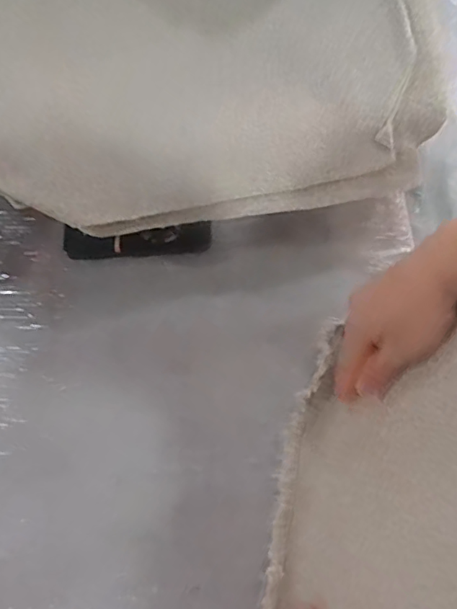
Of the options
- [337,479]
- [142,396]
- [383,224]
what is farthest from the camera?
[383,224]

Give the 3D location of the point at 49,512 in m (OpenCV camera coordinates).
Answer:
(-0.175, 0.203, 0.539)

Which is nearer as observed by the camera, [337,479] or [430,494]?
[430,494]

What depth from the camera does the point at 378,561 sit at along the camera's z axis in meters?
0.436

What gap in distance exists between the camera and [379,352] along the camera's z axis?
44.7cm

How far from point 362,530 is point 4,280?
453 millimetres

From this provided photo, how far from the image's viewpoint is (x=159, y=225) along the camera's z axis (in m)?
0.529

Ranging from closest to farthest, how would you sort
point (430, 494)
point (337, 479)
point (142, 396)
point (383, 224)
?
point (430, 494) < point (337, 479) < point (142, 396) < point (383, 224)

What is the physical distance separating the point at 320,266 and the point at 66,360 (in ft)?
0.965

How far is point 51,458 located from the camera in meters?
0.554

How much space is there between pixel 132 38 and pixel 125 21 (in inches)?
0.78

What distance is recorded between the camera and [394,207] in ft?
2.014

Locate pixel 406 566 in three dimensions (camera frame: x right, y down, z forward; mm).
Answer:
(138, 202, 412)

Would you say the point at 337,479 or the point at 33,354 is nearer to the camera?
the point at 337,479

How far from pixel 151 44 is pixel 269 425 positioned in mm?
410

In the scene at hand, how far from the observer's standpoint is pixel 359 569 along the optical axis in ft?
1.479

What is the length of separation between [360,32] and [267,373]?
360 mm

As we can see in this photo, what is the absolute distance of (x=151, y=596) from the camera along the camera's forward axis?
1.667 feet

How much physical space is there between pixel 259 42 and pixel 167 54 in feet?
0.315

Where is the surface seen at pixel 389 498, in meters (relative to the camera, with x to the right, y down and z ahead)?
(0.134, 0.161, 0.442)

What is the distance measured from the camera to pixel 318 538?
500 millimetres

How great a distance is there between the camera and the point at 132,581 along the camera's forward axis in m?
0.514
